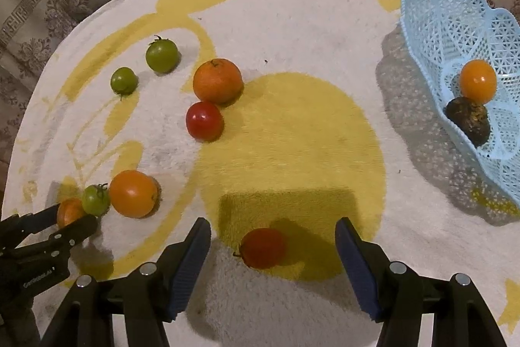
How wide is the red fruit near (264,246), so I know how far to open the claw? -> Maybe 1 in.
depth of the red tomato near (204,117) -> Depth: 6 in.
distance camera the red fruit near (264,246) -> Roughly 5 in.
What is the distance between the camera and the dark fruit near (468,114)? -> Around 5 in.
